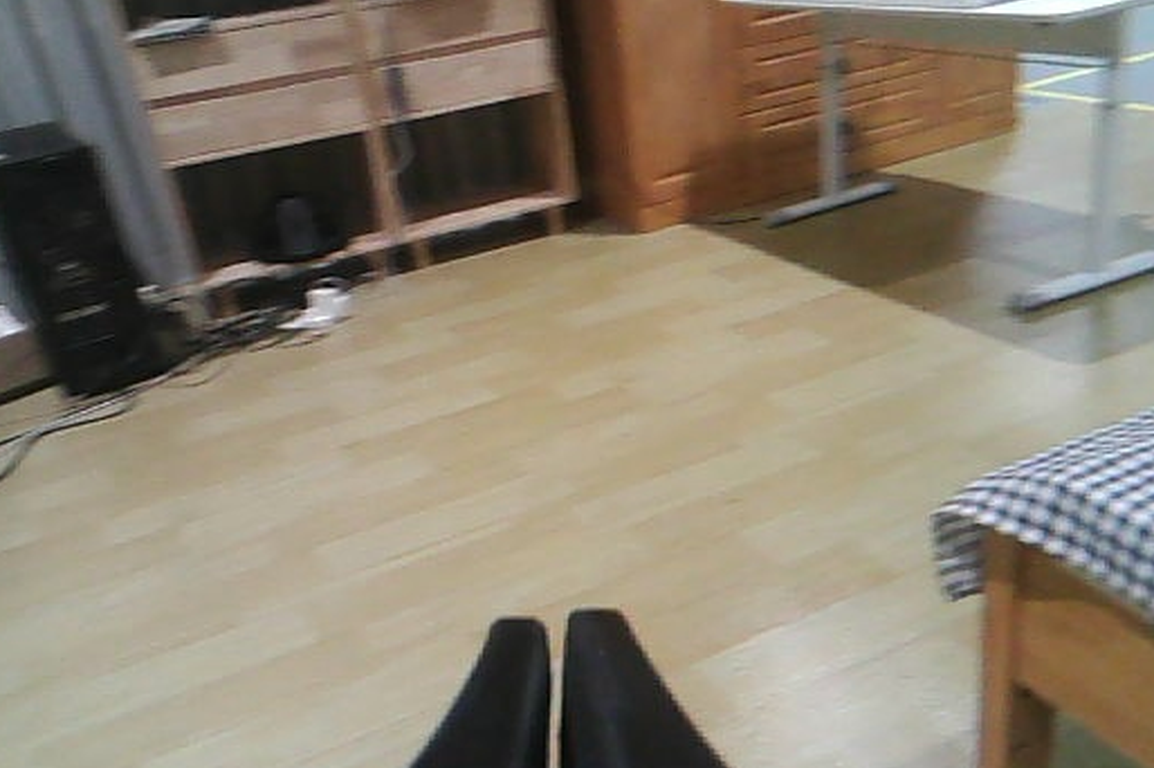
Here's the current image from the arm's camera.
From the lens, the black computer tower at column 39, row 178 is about 253.6 cm away.
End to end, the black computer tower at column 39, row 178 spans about 69.5 cm.
